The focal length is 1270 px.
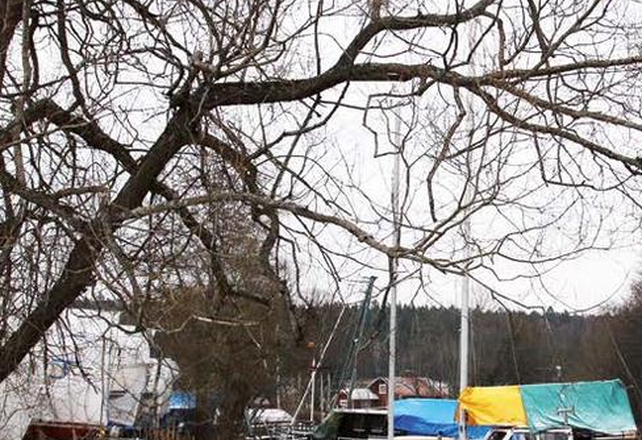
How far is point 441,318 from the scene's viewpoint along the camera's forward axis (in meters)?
64.6

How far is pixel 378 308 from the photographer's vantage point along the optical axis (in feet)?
141

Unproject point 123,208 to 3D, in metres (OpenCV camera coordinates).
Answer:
(-2.01, -0.11, 13.03)

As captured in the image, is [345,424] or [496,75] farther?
[345,424]

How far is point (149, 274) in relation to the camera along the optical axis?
12223mm

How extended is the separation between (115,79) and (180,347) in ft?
61.0

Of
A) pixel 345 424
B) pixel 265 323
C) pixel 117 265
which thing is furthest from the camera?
pixel 345 424

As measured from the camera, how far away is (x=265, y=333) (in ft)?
105

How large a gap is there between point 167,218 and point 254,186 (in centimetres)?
110

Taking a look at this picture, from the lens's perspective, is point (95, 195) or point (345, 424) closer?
point (95, 195)

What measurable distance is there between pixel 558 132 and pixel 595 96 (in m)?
0.55

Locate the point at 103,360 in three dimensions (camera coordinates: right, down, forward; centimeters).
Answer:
(-234, 151, 1382)

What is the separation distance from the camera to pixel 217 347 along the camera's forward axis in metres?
33.1

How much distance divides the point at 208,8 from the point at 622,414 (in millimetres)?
30360

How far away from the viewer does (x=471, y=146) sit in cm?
1256

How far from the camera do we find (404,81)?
46.4 feet

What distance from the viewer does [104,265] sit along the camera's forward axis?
12.4m

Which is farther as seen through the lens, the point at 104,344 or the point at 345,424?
the point at 345,424

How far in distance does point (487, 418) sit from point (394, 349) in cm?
864

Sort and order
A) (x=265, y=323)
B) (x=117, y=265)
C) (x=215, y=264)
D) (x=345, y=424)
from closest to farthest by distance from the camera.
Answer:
(x=117, y=265) → (x=215, y=264) → (x=265, y=323) → (x=345, y=424)

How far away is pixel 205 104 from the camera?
14.1 m

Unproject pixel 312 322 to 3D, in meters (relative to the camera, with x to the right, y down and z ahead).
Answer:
(-0.11, 1.31, 16.34)

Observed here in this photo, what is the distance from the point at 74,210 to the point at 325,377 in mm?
43656
